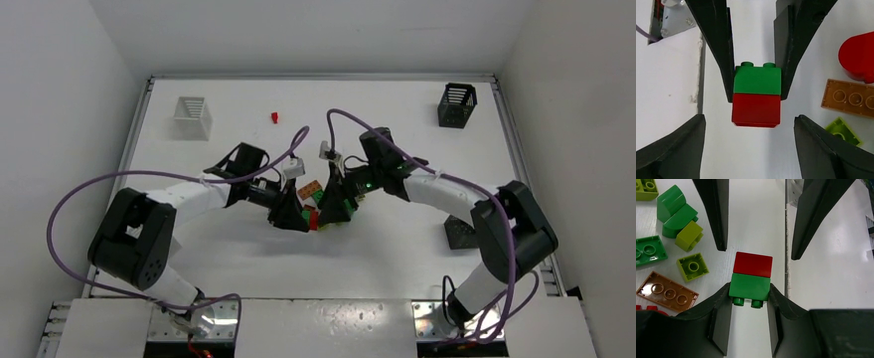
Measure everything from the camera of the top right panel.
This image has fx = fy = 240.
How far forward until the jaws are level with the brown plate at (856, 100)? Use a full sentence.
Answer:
The gripper's remaining advance to be level with the brown plate at (856, 100) is 6.4 cm.
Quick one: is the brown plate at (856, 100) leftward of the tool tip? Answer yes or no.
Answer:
no
